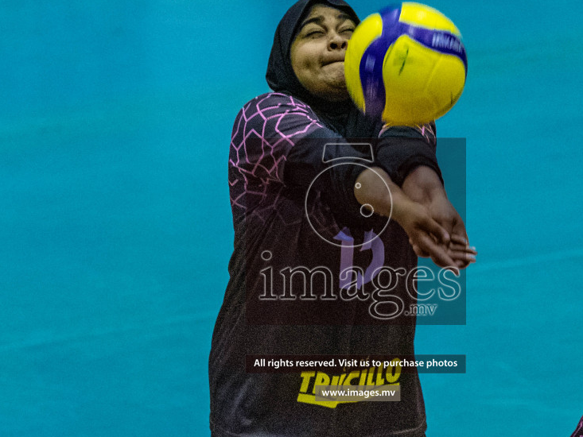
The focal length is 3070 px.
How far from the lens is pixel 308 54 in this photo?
9.04 meters

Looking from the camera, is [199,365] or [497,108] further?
[497,108]

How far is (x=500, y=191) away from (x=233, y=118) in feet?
12.8

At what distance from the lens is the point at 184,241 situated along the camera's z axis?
19785 millimetres

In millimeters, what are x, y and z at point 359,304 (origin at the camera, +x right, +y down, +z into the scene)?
(206, 260, 9252)

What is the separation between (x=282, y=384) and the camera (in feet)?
30.4

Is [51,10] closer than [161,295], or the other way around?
[161,295]

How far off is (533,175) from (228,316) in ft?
39.3

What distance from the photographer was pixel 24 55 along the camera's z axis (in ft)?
90.2

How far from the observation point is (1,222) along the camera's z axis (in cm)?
2086

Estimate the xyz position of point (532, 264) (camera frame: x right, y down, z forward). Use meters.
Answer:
(1.46, 0.28, 18.61)

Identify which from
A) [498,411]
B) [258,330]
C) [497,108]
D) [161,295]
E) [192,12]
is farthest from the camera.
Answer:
[192,12]

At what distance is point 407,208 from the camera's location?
7509 mm

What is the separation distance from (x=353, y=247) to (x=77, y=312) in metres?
9.07

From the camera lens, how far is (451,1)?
2915 cm

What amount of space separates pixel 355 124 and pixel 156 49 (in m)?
18.3

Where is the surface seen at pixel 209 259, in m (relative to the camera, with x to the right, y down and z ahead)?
(-0.51, 0.26, 19.22)

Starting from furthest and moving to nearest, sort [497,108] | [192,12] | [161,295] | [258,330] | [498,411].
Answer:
1. [192,12]
2. [497,108]
3. [161,295]
4. [498,411]
5. [258,330]

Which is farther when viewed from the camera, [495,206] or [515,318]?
[495,206]

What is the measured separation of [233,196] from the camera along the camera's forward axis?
9211 mm

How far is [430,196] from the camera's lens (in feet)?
24.8

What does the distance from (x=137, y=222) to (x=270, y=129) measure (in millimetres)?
12023

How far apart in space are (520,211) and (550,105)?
376cm
